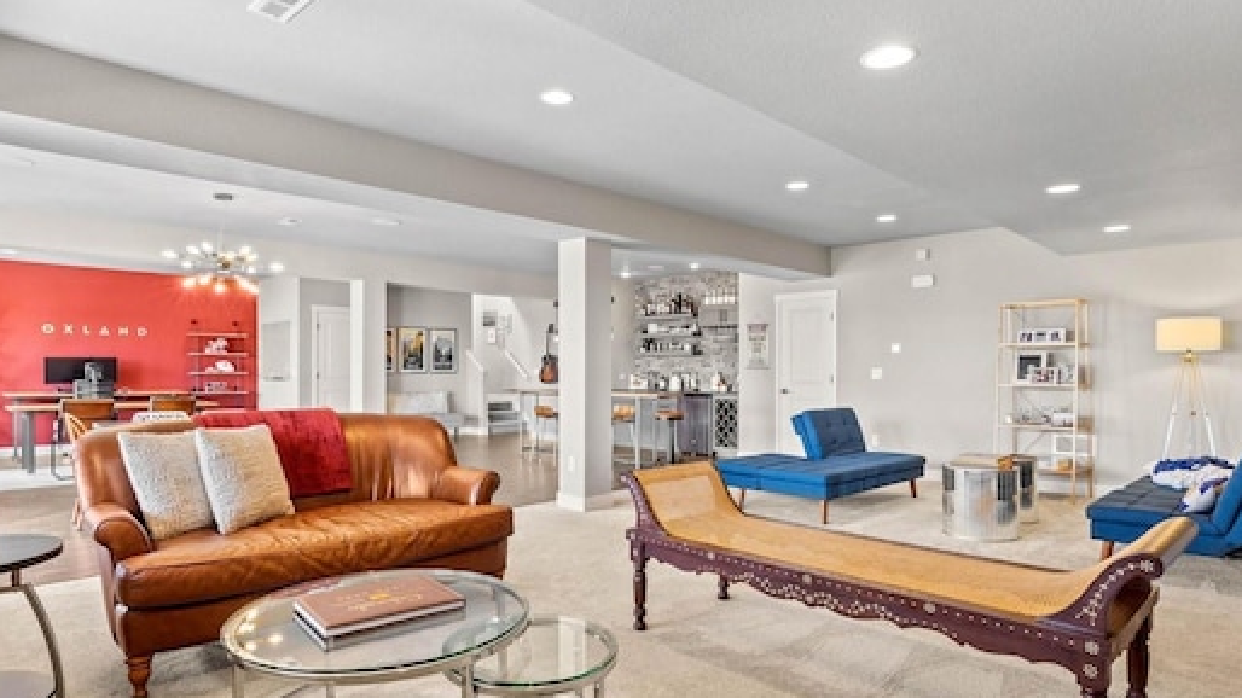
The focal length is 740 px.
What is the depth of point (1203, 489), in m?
4.137
